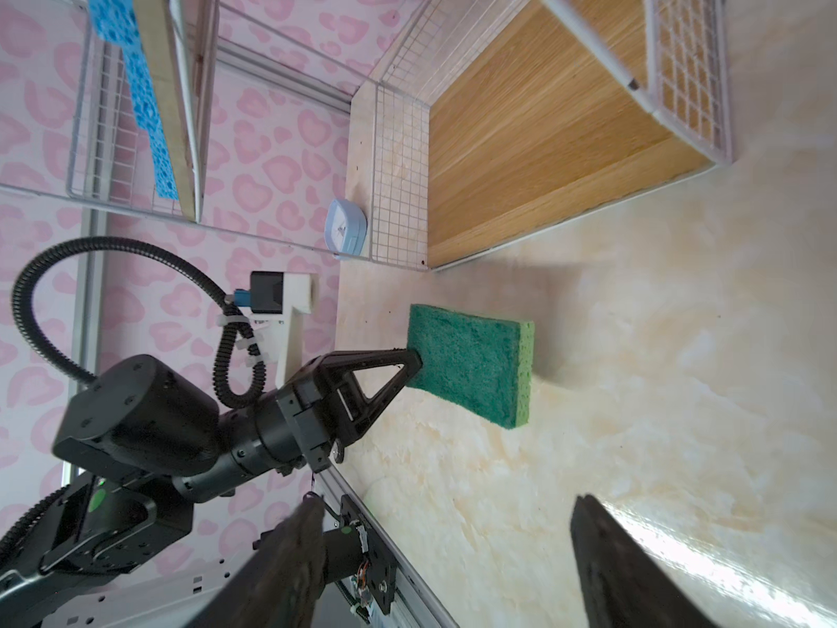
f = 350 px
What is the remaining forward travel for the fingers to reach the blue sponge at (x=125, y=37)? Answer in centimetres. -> About 9.2 cm.
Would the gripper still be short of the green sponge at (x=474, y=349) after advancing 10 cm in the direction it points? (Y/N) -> Y.
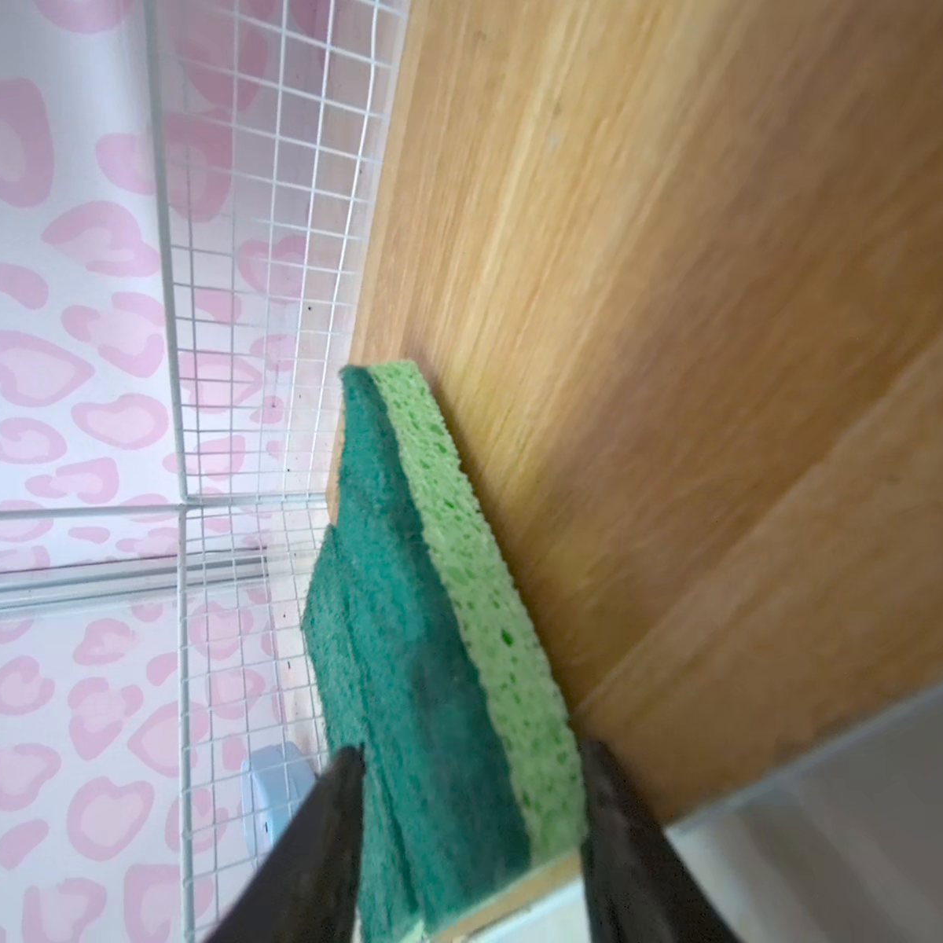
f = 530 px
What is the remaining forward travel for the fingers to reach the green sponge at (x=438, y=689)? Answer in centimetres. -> About 1.5 cm.
